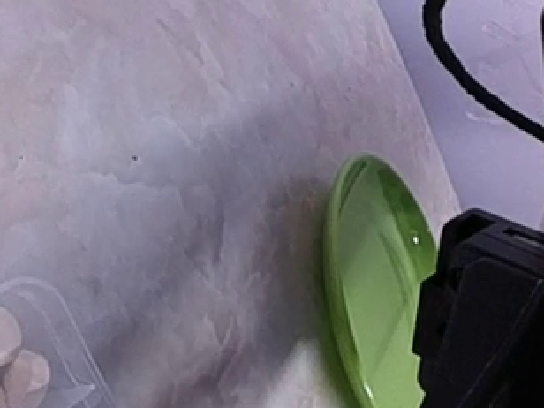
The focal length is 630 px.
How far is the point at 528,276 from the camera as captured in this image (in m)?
0.142

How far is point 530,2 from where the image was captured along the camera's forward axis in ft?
1.722

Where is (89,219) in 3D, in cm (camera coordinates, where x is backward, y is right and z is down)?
(-15.5, -4.7, 0.3)

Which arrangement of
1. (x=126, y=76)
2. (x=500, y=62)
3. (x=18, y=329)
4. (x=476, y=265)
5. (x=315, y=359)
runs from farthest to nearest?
(x=500, y=62) → (x=315, y=359) → (x=126, y=76) → (x=476, y=265) → (x=18, y=329)

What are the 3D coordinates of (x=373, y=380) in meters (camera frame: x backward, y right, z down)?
(-0.261, 0.044, 0.076)

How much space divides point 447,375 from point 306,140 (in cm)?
17.3

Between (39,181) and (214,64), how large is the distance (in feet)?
0.351

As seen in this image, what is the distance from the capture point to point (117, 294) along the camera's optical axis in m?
0.156

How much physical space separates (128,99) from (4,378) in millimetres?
95

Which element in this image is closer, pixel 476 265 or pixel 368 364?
pixel 476 265

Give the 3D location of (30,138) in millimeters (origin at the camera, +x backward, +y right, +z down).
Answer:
(-146, -59, -17)

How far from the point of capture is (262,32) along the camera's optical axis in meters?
0.281

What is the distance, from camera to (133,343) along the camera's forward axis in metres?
0.155

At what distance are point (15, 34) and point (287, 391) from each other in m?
0.144

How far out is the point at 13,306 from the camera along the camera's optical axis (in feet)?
0.416

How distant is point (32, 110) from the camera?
0.490 ft

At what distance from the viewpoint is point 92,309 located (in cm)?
14.7

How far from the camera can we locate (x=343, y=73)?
14.23 inches

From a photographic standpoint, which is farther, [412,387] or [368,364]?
[412,387]

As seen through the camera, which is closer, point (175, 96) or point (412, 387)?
point (175, 96)

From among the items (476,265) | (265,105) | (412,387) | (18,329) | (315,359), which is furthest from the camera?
(412,387)

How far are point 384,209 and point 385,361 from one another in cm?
7.9

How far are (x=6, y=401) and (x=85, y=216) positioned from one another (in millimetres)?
54
